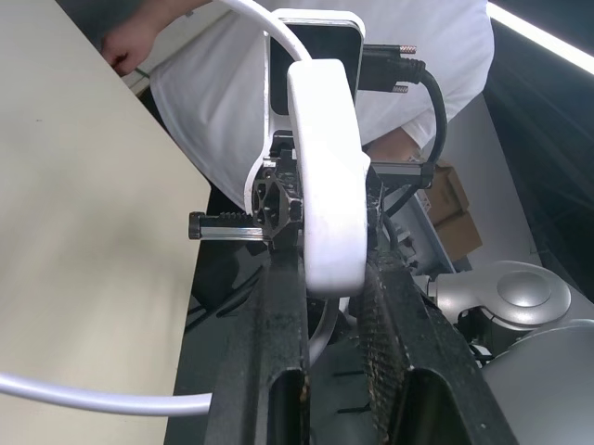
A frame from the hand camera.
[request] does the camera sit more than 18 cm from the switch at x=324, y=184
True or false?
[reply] false
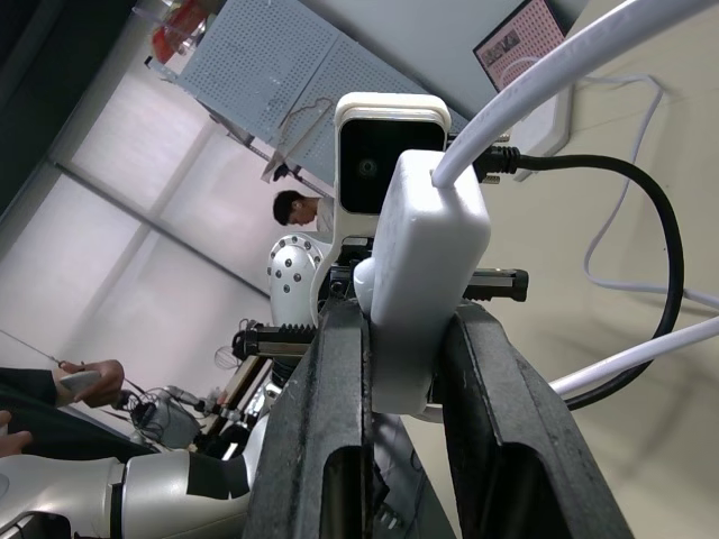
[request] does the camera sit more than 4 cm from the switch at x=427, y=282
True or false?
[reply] true
